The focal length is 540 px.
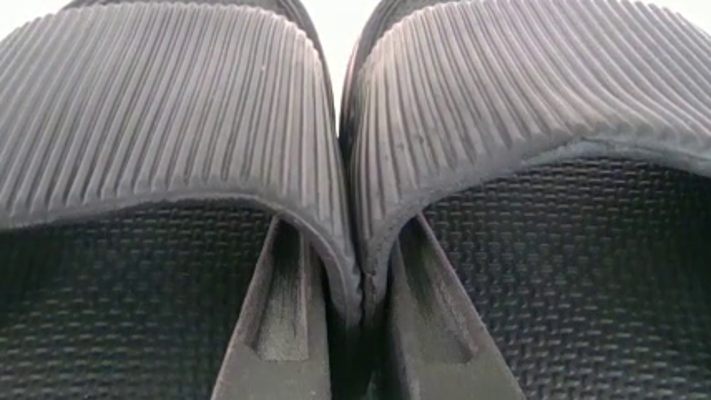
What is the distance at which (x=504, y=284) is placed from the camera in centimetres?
11.1

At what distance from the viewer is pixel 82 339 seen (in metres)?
0.098

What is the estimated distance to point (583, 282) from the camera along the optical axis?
113 millimetres

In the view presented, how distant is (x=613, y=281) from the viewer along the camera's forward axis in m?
0.114

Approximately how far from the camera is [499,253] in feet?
0.375

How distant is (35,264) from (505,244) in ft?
0.316

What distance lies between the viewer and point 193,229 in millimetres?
112

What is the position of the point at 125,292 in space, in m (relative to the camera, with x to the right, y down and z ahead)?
(-0.046, 0.018, 0.104)

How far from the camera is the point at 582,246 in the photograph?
11.6 cm

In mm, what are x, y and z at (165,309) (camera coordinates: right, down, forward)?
(-37, 21, 103)

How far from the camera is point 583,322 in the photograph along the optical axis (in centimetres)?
10.8

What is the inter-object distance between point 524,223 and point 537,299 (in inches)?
0.65

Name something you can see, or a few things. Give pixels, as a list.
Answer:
- black slippers (343, 224)

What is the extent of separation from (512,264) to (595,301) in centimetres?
1.7
